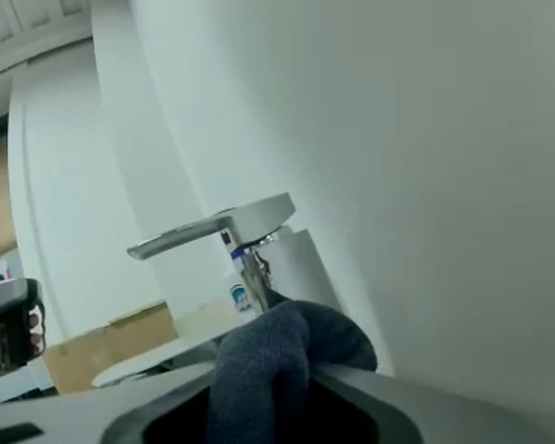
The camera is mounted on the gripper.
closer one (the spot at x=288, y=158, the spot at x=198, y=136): The spot at x=288, y=158
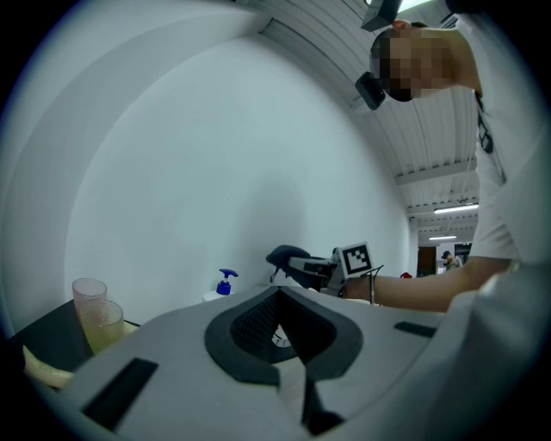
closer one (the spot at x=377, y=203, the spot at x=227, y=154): The spot at x=227, y=154
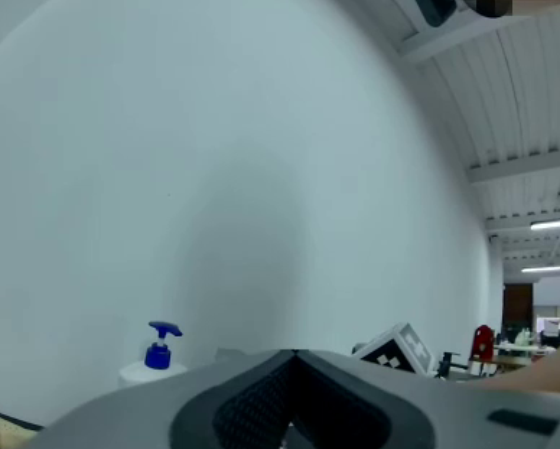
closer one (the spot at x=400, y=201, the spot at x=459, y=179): The spot at x=400, y=201
